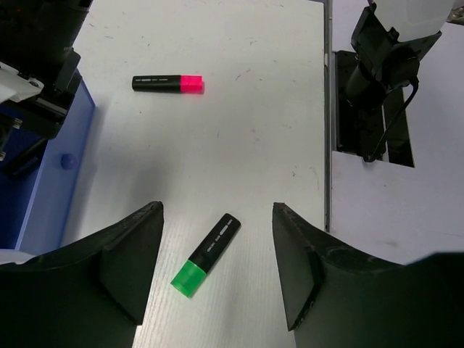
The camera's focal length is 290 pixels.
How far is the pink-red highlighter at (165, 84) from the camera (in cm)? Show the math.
Actual span: about 10.6 cm
Opposite edges: (132, 84), (203, 84)
Span in the image = 203 - 132 = 71 px
Distance from the camera = focal length * actual span / span in the image = 290 * 10.6 / 71 = 43.3 cm
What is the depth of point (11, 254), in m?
0.26
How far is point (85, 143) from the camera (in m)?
0.39
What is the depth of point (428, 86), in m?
0.48
